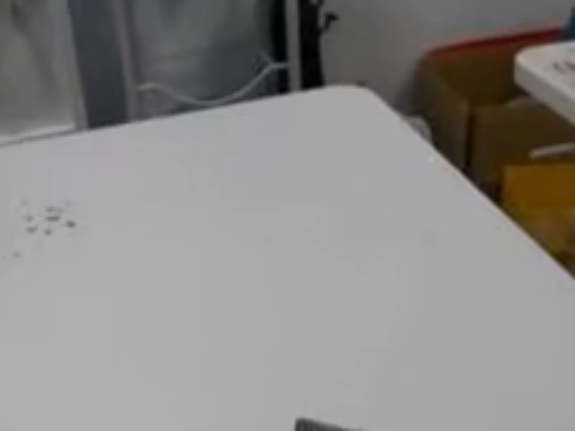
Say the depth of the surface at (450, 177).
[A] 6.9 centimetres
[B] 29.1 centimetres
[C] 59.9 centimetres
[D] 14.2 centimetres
C
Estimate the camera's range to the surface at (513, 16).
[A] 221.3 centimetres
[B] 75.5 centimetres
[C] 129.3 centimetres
A
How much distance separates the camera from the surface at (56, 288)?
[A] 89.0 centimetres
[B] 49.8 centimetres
B
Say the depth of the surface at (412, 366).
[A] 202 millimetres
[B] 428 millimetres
B
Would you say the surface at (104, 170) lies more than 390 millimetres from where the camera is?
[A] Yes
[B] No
A
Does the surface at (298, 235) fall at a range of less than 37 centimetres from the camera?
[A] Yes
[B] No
B
